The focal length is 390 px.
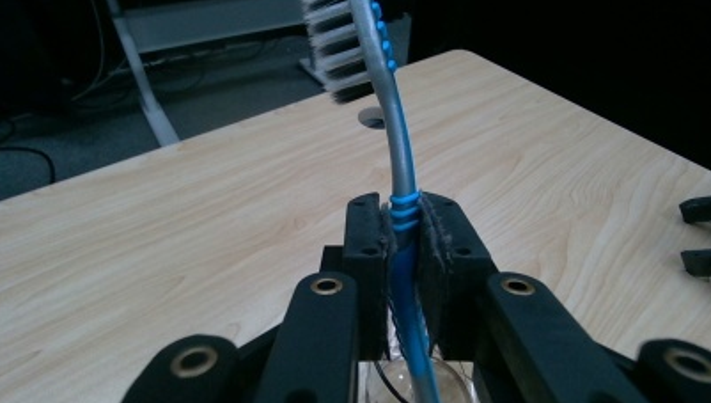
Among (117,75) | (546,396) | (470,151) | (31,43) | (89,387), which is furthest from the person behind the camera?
(117,75)

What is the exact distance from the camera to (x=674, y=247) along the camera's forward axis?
346mm

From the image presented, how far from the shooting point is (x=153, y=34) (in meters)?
1.40

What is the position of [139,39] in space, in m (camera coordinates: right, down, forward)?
(-0.772, -0.576, 1.383)

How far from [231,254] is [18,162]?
1537 millimetres

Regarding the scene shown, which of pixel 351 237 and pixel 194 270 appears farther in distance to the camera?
pixel 194 270

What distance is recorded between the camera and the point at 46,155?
1.40 meters

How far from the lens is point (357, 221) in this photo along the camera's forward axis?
0.09m

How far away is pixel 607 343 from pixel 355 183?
25.0 cm

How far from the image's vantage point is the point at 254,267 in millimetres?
316

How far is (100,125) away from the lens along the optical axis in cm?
155.0

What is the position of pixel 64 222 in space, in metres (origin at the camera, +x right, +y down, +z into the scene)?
(-0.256, 0.019, 0.341)

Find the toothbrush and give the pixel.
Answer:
(394, 158)

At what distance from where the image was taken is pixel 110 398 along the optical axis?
24.4 cm

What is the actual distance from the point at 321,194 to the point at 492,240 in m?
0.17

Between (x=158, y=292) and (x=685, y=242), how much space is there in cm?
46.4

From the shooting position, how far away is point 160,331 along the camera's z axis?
0.28m

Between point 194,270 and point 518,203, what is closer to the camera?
point 194,270
